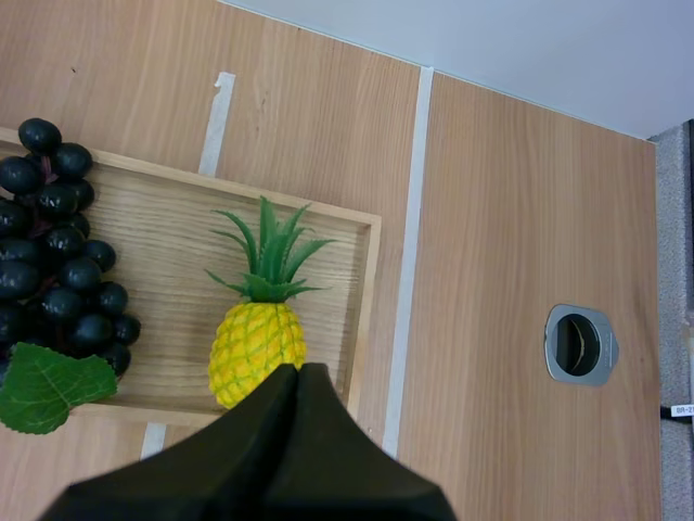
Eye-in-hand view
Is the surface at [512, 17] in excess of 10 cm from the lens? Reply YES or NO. YES.
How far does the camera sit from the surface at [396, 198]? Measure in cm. Approximately 34.5 cm.
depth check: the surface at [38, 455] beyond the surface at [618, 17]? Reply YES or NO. NO.
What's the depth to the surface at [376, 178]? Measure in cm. The surface at [376, 178] sits about 34.3 cm away.
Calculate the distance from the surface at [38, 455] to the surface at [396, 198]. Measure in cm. roughly 29.9 cm
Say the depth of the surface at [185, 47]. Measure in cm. The camera is 31.4 cm from the surface at [185, 47].
